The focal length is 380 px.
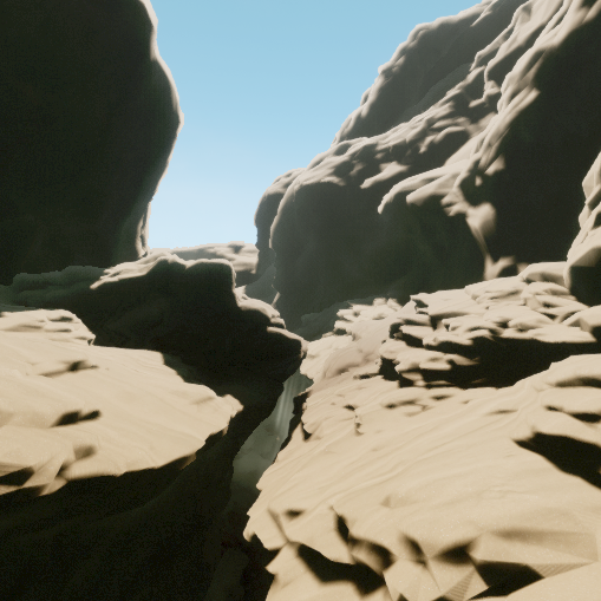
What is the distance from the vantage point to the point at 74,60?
82.9ft

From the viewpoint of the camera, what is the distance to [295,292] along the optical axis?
70065 millimetres

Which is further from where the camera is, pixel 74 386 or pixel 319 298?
pixel 319 298

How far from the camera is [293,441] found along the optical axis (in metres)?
13.9

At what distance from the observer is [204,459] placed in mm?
11645

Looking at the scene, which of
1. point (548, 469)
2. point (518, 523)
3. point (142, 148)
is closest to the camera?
point (518, 523)

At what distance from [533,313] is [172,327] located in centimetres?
1416

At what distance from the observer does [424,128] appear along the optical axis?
54.4 m

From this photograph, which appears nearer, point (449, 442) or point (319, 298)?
point (449, 442)

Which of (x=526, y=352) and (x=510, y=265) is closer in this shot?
(x=526, y=352)

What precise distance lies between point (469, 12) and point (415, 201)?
5908cm

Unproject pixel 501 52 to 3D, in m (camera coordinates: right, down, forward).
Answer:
(25.04, -31.04, 48.10)

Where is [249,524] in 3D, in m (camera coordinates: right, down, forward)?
(-1.24, 5.43, 9.10)

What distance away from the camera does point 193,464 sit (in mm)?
10775

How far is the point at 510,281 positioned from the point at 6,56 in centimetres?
3300

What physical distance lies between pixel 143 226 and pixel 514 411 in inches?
1617

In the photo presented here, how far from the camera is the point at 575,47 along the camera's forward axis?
26.5 metres

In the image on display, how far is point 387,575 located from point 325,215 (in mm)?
54276

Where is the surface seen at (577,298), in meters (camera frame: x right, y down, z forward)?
(9.16, -0.07, 12.77)

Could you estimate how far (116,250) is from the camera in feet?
114

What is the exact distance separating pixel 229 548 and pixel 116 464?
1856cm

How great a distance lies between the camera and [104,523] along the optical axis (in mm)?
8354

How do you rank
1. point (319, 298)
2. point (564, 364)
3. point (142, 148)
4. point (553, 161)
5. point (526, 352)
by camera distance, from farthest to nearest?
1. point (319, 298)
2. point (142, 148)
3. point (553, 161)
4. point (526, 352)
5. point (564, 364)
